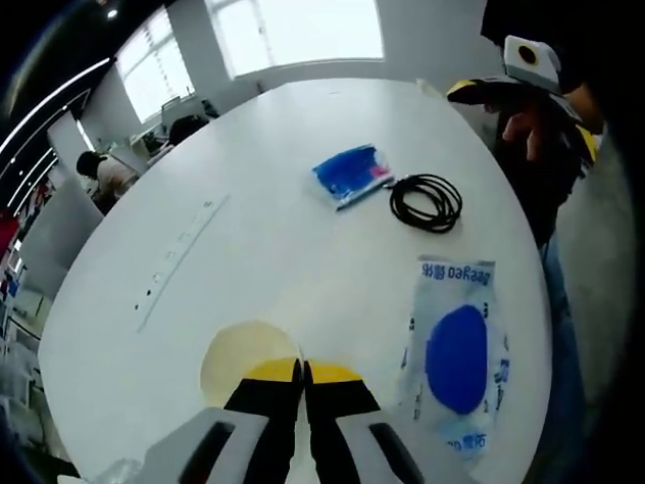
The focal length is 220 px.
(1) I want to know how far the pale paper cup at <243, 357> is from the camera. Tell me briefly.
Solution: 11.8 cm from the camera.
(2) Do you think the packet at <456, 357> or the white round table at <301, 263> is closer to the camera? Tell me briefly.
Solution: The packet, by the look of it.
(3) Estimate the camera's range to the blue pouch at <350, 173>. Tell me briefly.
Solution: Close to 35.0 cm.
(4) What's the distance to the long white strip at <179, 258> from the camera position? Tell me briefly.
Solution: Estimated at 31.2 cm.
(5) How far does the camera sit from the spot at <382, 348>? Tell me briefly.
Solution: It's roughly 18.8 cm from the lens.
